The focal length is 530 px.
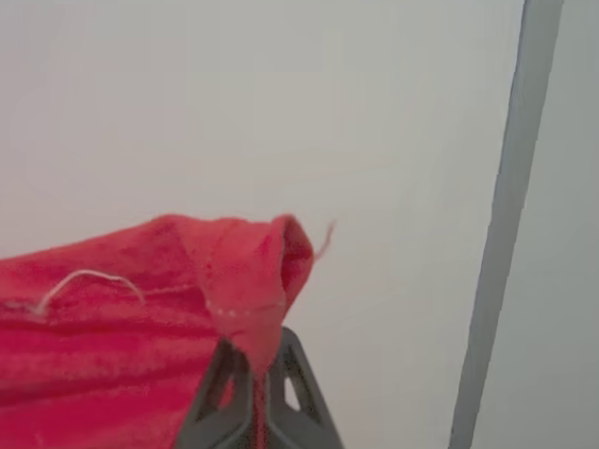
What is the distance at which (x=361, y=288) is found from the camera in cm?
44.9

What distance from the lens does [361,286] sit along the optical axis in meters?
0.449

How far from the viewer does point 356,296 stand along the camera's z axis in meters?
0.448

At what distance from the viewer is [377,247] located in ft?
1.475
